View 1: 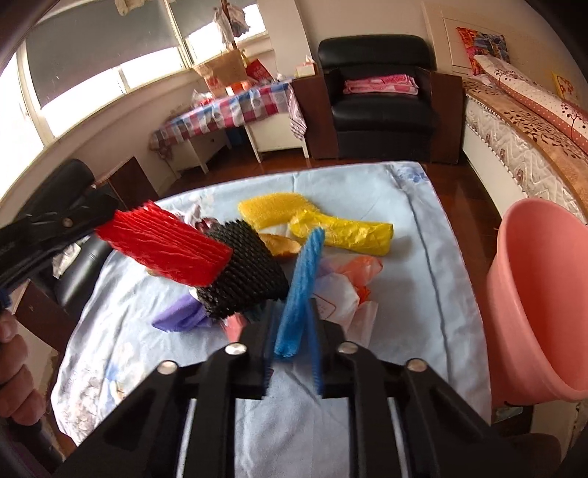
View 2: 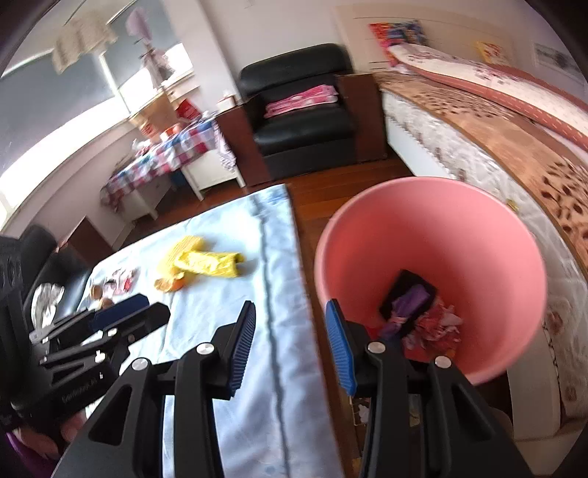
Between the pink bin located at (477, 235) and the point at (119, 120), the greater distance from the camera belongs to the point at (119, 120).
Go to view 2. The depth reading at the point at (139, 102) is 1564 mm.
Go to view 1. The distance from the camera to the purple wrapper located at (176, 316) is 183 mm.
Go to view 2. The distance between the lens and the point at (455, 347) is 255 mm.
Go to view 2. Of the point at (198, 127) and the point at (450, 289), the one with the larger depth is the point at (198, 127).
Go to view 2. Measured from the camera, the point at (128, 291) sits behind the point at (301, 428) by 188 mm.
